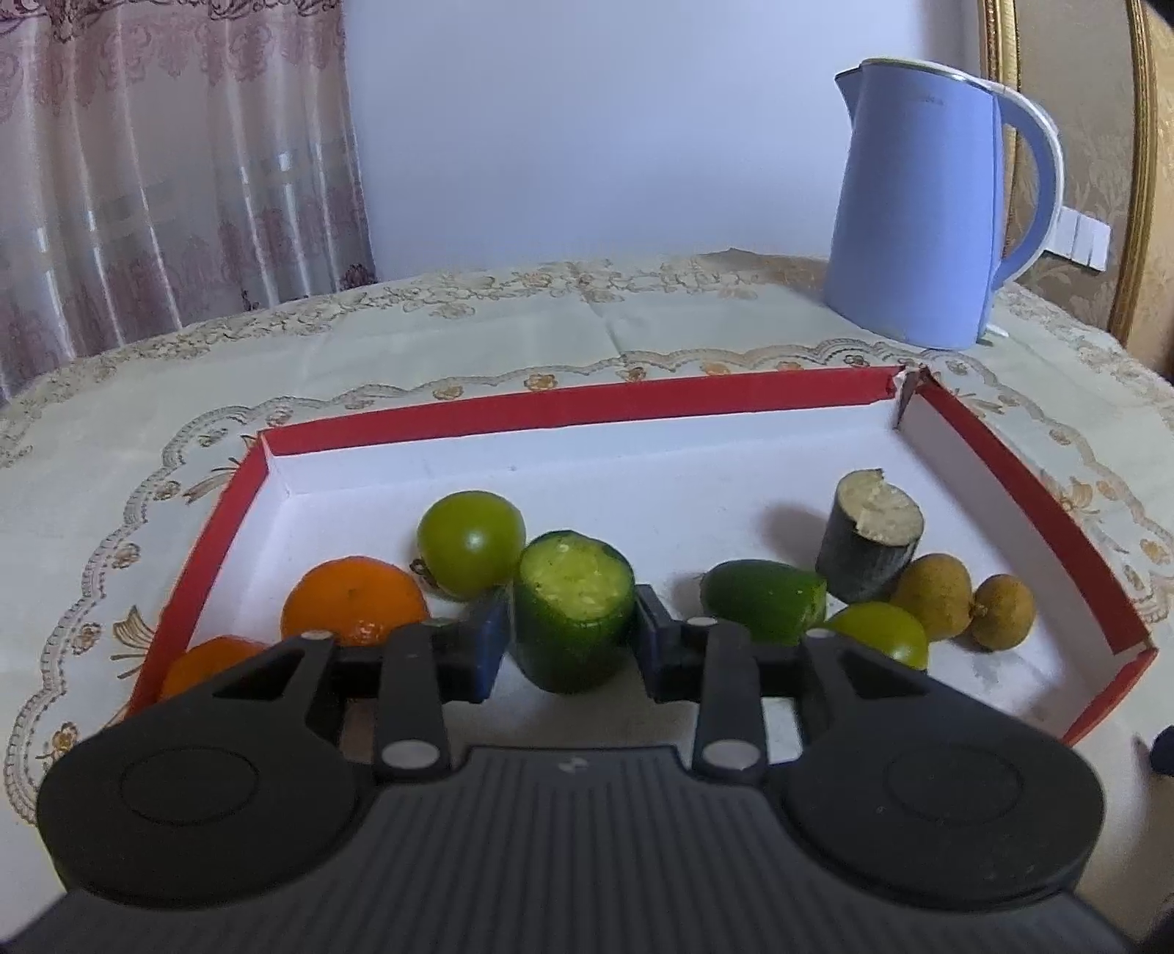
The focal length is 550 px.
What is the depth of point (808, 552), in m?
0.191
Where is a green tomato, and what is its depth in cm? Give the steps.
Pixel: (472, 541)
Edges: (423, 564), (523, 519)
Span in the image = √((523 - 423)² + (564 - 519)²) = 110 px
Real span ≈ 3.5 cm
Distance from the camera = focal length × real span / span in the image = 550 × 3.5 / 110 = 17.5 cm
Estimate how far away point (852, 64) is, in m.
0.678
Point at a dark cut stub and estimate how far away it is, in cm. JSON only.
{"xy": [870, 536], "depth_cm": 15.5}
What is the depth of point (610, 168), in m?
0.927
